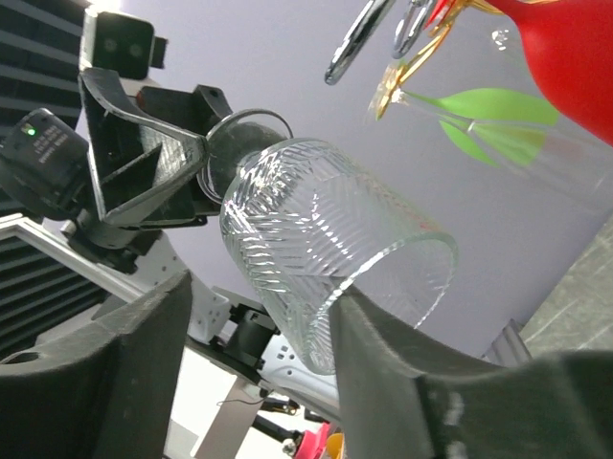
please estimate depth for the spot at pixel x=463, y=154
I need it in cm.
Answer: approx. 64.8 cm
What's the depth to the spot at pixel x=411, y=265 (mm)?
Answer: approx. 160 mm
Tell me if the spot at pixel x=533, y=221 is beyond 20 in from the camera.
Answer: yep
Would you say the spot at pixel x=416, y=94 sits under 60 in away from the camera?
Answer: yep
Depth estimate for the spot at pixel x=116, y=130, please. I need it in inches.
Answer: approx. 9.4 in
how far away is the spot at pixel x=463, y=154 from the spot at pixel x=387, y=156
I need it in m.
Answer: approx. 0.111 m
